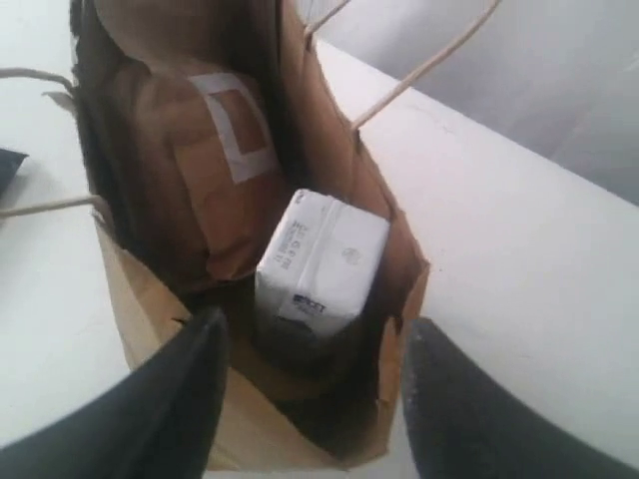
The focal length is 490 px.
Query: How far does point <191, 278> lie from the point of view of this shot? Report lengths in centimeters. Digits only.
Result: 27.3
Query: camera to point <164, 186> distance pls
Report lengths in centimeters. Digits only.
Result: 25.2
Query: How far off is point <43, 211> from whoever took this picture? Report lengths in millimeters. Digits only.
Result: 475
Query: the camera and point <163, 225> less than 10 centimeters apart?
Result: nope
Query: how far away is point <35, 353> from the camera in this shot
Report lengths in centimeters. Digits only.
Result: 40.8
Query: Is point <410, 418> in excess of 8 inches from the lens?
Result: nope
